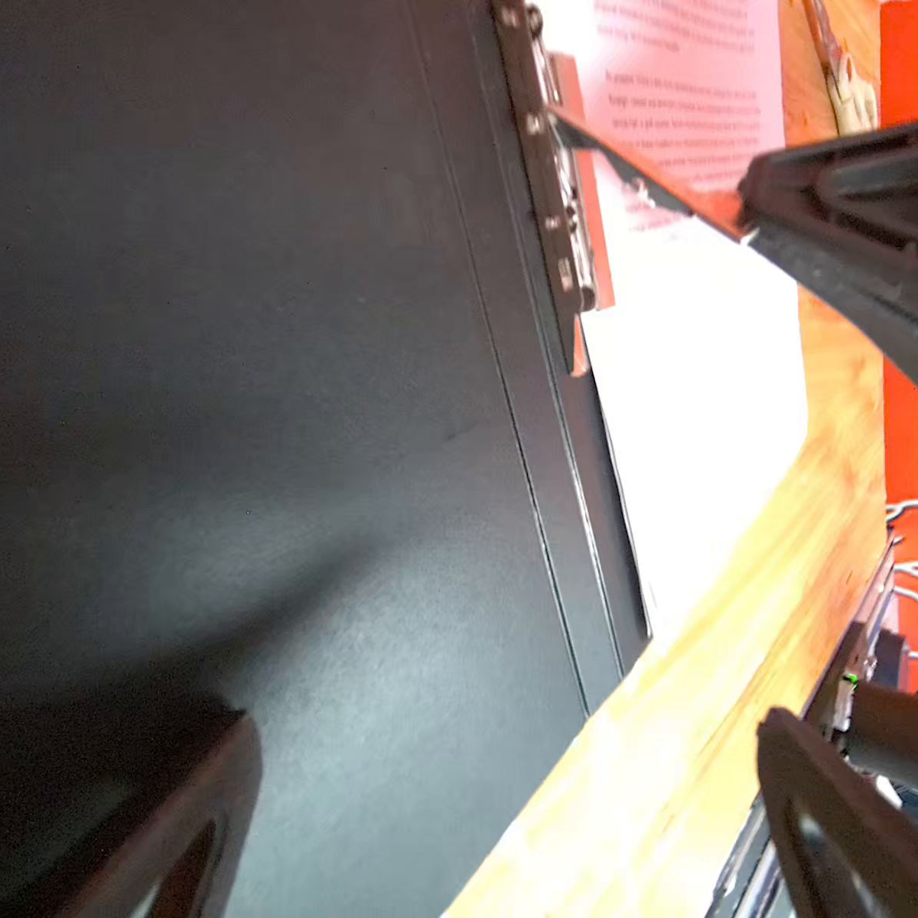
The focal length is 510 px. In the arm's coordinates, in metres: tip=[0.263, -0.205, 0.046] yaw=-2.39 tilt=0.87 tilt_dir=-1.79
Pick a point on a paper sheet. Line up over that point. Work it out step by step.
Paper sheet: at (698, 342)
Spot straight below the gripper: (384, 676)
Offset right in the image ≈ 0.163 m
Offset up in the image ≈ 0.091 m
Image right, in the arm's axes = (cos(yaw), sin(yaw)) = (cos(-2.39), sin(-2.39)) = (-0.731, -0.683)
Image up, in the arm's axes = (-sin(yaw), cos(yaw)) = (0.683, -0.731)
Move = offset right × image right + offset up × image up = 0.163 × (-0.731, -0.683) + 0.091 × (0.683, -0.731) = (-0.057, -0.178) m
Goal = tip + move = (0.263, -0.205) + (-0.057, -0.178) = (0.206, -0.383) m
Distance to move = √((-0.057)² + (-0.178)²) = 0.187 m
Lined up before moving (within 0.02 m)? 0.187 ≥ 0.02, so no
